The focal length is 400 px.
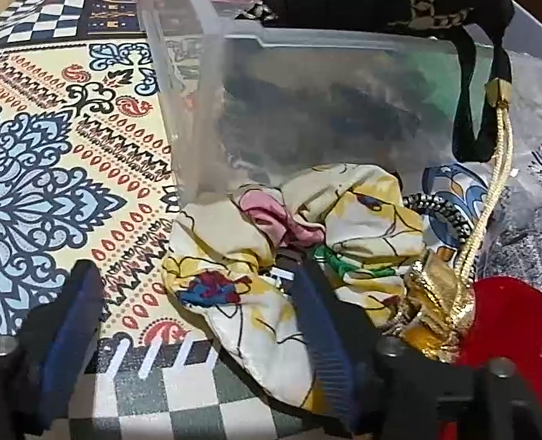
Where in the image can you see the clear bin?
(199, 86)

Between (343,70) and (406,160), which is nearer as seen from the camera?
(343,70)

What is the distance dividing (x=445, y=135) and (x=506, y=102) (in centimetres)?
4.2

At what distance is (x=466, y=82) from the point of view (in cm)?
12.4

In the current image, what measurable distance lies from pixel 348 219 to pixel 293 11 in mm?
70

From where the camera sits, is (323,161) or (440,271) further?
(323,161)

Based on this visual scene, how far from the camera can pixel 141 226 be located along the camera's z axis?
13.7cm

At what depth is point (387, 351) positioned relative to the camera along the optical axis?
8.0cm

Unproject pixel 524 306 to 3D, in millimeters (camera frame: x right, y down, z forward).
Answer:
(85, 31, 111)

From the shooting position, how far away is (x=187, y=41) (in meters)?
0.10

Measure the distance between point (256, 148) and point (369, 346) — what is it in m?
0.07

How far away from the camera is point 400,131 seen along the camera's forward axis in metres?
0.15

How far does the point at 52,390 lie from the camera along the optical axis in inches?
2.65

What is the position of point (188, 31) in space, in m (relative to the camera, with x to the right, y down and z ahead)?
(-0.021, -0.052, 0.098)

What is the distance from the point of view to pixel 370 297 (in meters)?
0.12

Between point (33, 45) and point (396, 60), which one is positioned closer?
point (396, 60)

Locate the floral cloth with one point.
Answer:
(263, 331)

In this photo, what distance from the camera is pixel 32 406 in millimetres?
60

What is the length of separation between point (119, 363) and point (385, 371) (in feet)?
0.25
